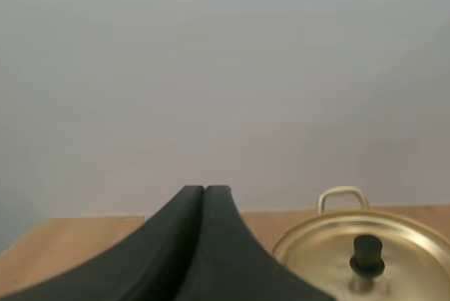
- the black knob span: 3.4 centimeters
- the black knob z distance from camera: 31.4 centimeters
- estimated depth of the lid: 30.3 centimeters
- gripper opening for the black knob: 2.2 centimeters
